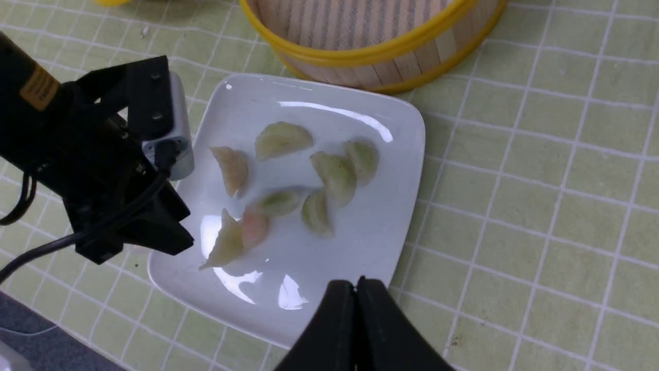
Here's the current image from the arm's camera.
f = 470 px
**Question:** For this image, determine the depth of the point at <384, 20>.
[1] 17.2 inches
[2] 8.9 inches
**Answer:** 1

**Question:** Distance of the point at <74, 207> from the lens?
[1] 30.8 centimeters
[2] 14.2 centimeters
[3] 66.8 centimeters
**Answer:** 1

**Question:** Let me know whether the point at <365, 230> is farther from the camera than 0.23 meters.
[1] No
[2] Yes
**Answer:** 2

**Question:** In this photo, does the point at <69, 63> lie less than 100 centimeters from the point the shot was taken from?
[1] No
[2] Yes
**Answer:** 2

